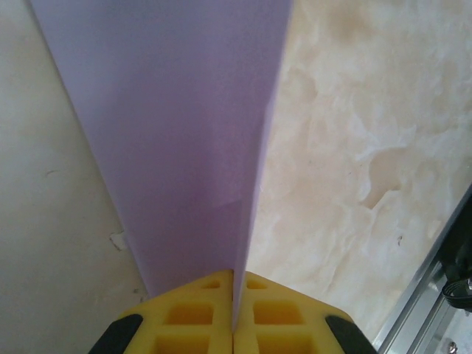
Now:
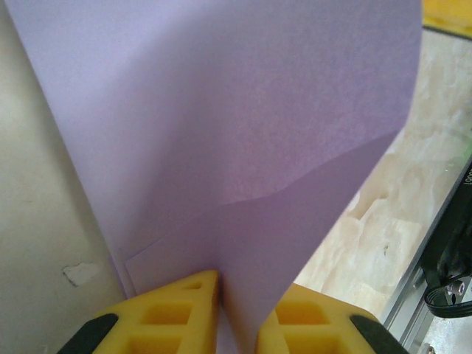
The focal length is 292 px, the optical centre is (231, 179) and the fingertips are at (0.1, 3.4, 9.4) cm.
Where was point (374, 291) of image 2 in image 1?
[388, 280]
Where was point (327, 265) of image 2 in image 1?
[339, 250]
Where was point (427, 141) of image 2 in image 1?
[441, 136]
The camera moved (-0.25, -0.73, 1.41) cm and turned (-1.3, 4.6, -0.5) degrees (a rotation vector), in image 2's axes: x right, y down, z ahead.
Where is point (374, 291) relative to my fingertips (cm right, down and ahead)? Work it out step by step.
Same point in image 1: (388, 280)
Lens distortion: small
Corrected for the turn = (388, 280) rotated by (1.3, -4.6, 0.5) degrees = (357, 270)
Disparity in y = 270 − 291 = -21 px
Pixels from centre = 270 − 179 = 91 px
Depth = (focal length × move down − pixels from centre × move ahead) / disparity = (292 × (-0.73) − 91 × 1.41) / (-21) = (-213.16 − 128.31) / (-21) = -341.47 / (-21) = 16.3 cm
Right of the camera ≈ 8.2 cm
Down from the camera ≈ 6.3 cm
From the fingertips = (right, down, depth) − fingertips = (8.2, 6.3, 16.3) − (0.1, 3.4, 9.4) = (8.1, 2.9, 6.9) cm
Between the fingers? no
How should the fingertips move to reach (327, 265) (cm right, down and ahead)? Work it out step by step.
Same point in image 1: (339, 250)
Lens distortion: small
Corrected for the turn = (339, 250) rotated by (1.3, -4.6, 0.5) degrees = (312, 242)
Disparity in y = 242 − 265 = -23 px
Pixels from centre = 242 − 179 = 63 px
Depth = (focal length × move down − pixels from centre × move ahead) / disparity = (292 × (-0.73) − 63 × 1.41) / (-23) = (-213.16 − 88.83) / (-23) = -301.99 / (-23) = 13.1 cm
Right of the camera = (x − centre x) × depth / focal length = (327 − 231) × 13.1 / 292 = 4.3 cm
Down from the camera = (y − centre y) × depth / focal length = (265 − 179) × 13.1 / 292 = 3.9 cm
From the fingertips = (right, down, depth) − fingertips = (4.3, 3.9, 13.1) − (0.1, 3.4, 9.4) = (4.2, 0.5, 3.7) cm
Between the fingers? no
